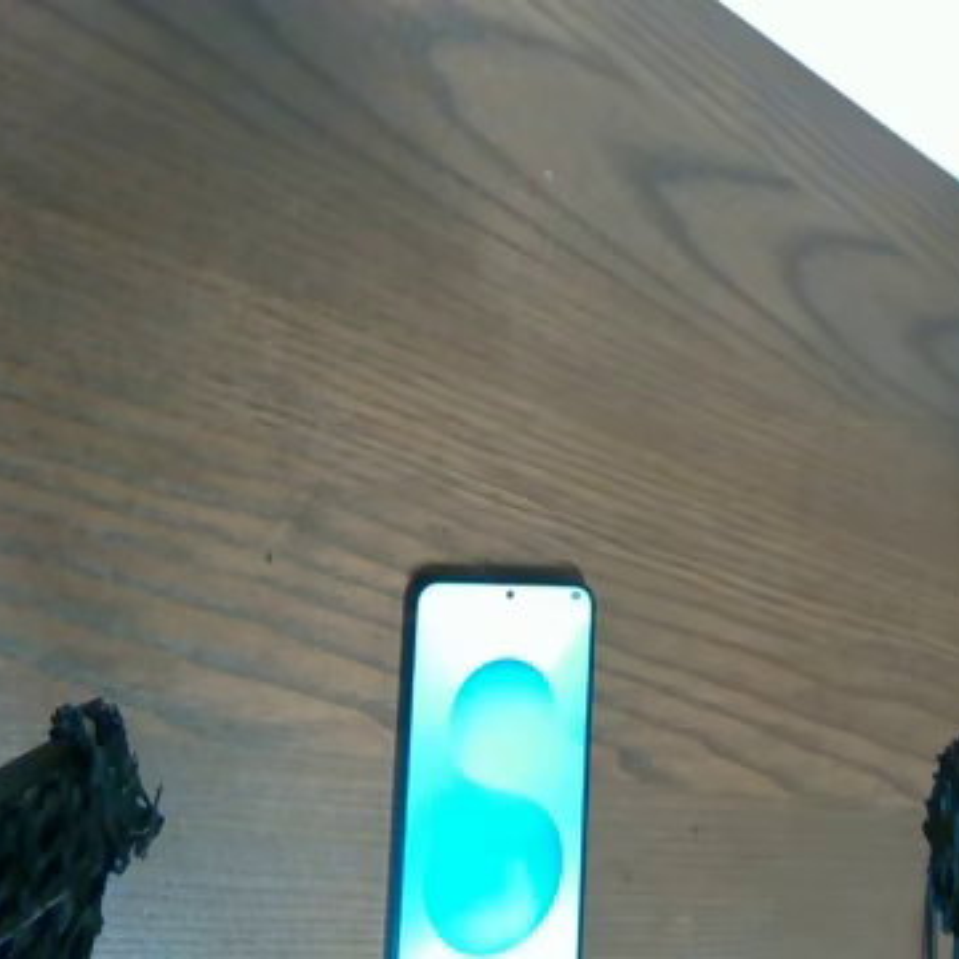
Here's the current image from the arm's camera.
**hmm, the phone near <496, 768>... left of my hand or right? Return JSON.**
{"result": "left"}

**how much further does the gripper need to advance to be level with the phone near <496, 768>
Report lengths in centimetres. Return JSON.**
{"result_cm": 15.6}

